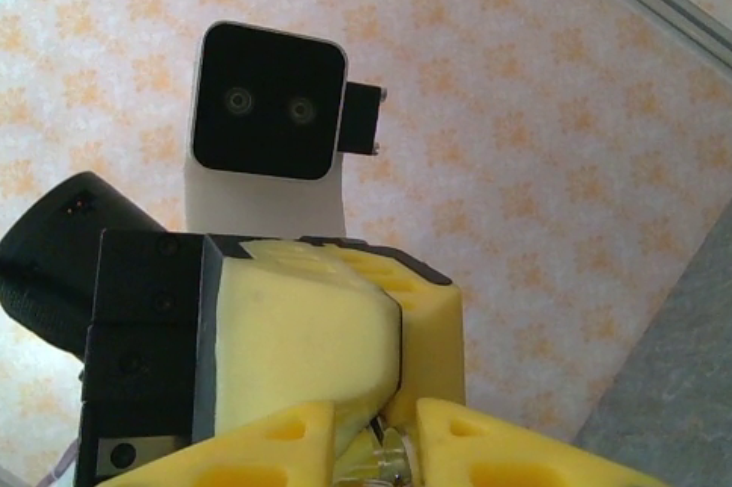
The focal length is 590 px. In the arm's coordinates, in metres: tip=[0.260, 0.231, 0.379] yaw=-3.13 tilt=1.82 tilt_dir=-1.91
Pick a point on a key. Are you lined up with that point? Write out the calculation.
Key: pixel (384, 455)
Going straight down, the gripper lands at: (380, 426)
Error right in the image ≈ -0.005 m
Error up in the image ≈ 0.003 m
Image right, in the arm's axes = (cos(yaw), sin(yaw)) = (cos(-3.13), sin(-3.13)) = (-1.000, -0.012)
Image up, in the arm's axes = (-sin(yaw), cos(yaw)) = (0.012, -1.000)
Move = error right · image right + error up · image up = -0.005 · (-1.000, -0.012) + 0.003 · (0.012, -1.000) = (0.005, -0.003) m
Goal = tip + move = (0.260, 0.231) + (0.005, -0.003) = (0.265, 0.228) m
Length of the move = √(0.005² + (-0.003)²) = 0.006 m
Lined up (within 0.02 m)? 0.006 < 0.02, so yes
